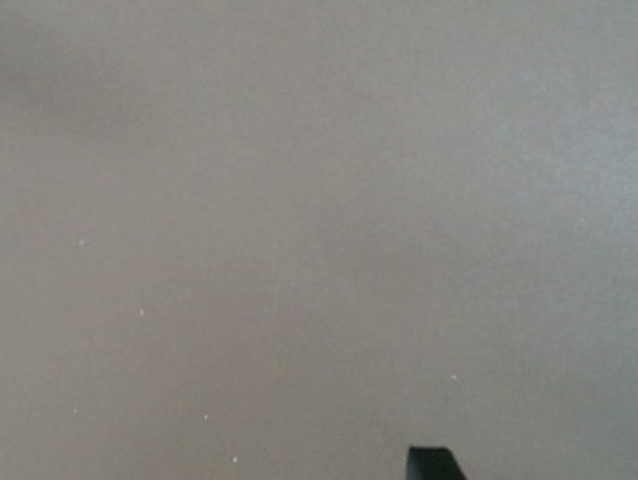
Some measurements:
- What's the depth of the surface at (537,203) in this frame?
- 0.386 meters
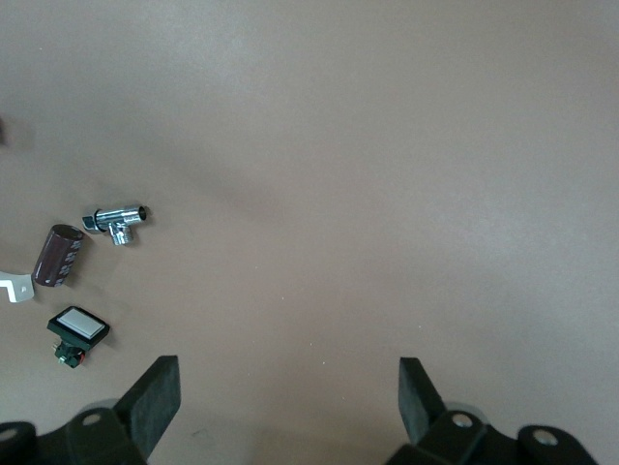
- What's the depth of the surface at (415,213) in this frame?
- 0.366 meters
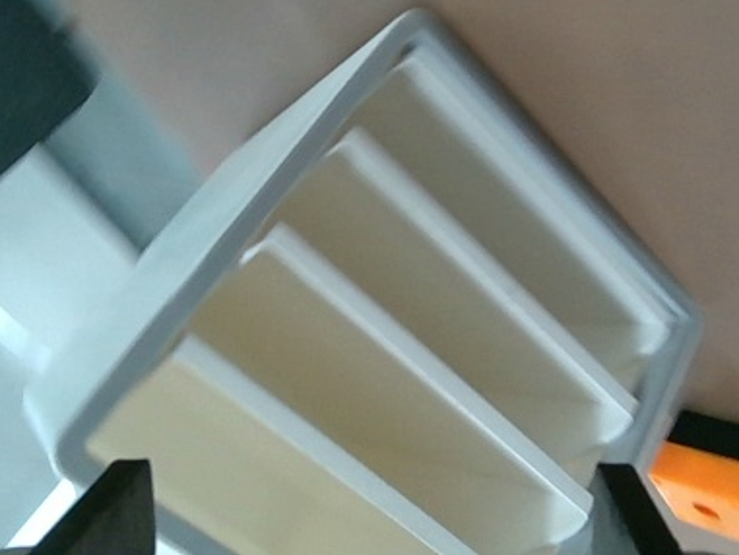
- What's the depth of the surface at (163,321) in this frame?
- 0.336 meters
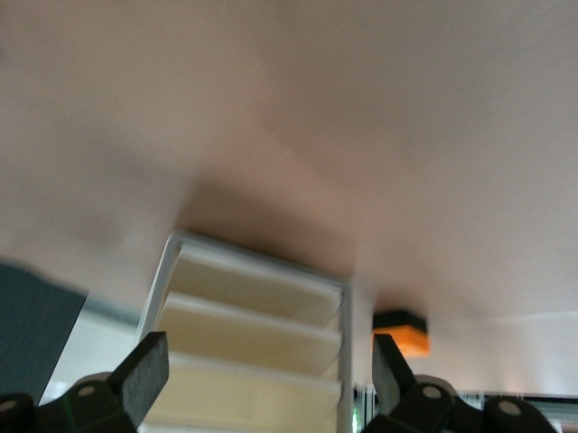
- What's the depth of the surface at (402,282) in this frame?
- 0.514 meters
